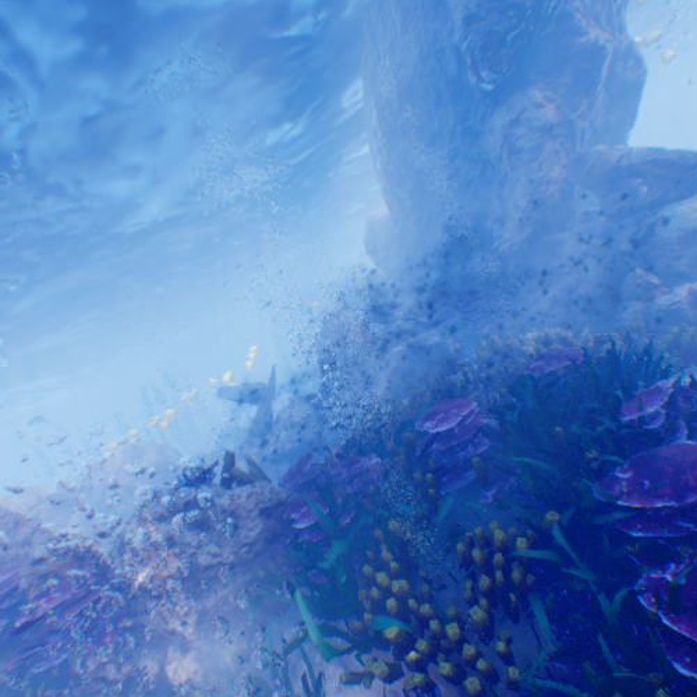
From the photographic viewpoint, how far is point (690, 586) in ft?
12.5

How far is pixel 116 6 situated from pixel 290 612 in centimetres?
1232

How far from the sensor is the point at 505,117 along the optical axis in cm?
1279

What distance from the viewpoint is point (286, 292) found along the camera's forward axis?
51877 mm

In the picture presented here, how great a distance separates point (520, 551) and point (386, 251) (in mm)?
17641

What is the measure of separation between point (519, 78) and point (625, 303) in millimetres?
6879

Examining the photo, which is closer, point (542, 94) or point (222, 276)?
point (542, 94)

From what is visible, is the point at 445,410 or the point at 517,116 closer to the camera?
the point at 445,410

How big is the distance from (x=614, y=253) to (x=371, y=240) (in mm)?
11592

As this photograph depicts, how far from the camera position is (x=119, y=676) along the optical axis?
5.95m

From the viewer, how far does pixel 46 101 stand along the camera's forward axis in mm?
10834

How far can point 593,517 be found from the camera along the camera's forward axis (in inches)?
193

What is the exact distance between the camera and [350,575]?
559 cm

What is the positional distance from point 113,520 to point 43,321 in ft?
54.6

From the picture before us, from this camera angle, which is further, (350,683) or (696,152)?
(696,152)

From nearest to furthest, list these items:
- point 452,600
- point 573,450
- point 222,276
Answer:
point 452,600, point 573,450, point 222,276

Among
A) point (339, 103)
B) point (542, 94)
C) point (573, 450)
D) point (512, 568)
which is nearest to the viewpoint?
point (512, 568)

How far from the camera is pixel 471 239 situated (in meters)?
16.1

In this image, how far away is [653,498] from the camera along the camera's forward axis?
457 centimetres

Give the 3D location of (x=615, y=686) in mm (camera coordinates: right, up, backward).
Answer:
(2089, -2651, -3602)

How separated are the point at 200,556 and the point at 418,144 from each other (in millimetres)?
15041

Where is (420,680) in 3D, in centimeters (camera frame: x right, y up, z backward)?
(67, -316, -430)

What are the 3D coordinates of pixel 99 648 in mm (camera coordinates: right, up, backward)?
(-3317, -3988, -5865)
